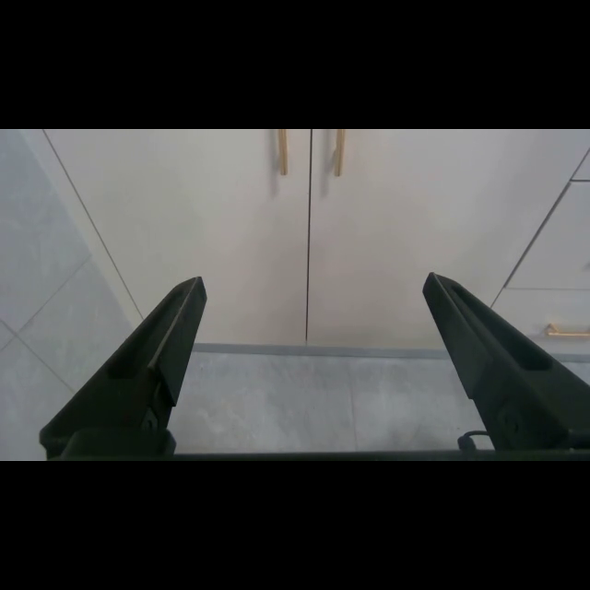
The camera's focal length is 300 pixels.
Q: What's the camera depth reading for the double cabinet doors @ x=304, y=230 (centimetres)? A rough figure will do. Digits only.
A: 54
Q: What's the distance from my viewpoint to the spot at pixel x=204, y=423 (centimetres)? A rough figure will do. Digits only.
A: 74
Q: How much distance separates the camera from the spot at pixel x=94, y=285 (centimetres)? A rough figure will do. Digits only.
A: 61
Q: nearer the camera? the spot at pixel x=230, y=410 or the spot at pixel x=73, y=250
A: spot at pixel x=73, y=250
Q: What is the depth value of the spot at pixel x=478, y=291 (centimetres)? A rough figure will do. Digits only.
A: 61
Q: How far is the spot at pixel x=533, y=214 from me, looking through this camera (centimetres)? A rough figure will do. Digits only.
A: 49
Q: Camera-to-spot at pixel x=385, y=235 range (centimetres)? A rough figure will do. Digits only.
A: 53
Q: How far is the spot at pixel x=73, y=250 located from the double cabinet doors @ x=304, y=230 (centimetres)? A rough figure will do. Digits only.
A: 43
